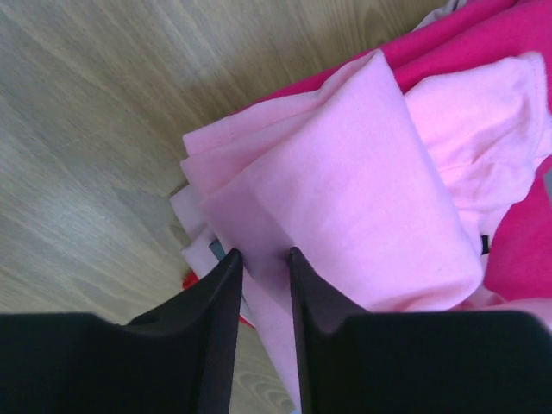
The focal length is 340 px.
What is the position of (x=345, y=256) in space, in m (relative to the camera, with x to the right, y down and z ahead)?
(0.030, 0.021, 0.152)

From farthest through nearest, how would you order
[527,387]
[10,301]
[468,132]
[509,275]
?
[509,275]
[10,301]
[468,132]
[527,387]

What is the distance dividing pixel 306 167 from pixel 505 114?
113 millimetres

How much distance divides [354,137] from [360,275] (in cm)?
6.3

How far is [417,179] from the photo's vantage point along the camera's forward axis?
15.3 centimetres

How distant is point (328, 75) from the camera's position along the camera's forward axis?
0.163m

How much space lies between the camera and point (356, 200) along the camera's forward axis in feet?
0.474

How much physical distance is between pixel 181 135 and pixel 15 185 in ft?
0.284

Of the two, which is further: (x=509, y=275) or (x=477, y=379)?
(x=509, y=275)

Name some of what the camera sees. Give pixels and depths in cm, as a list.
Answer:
- light pink t-shirt (345, 191): 14.1 cm

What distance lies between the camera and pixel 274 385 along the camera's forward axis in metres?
0.333

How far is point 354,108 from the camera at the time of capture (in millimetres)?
135

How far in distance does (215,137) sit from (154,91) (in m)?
0.053

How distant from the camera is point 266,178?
13.5 centimetres

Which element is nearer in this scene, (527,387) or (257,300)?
(527,387)

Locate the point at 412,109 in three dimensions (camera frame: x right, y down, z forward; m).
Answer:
(0.064, -0.047, 0.160)

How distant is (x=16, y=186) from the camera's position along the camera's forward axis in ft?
0.557

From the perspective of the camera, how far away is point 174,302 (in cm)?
8.8
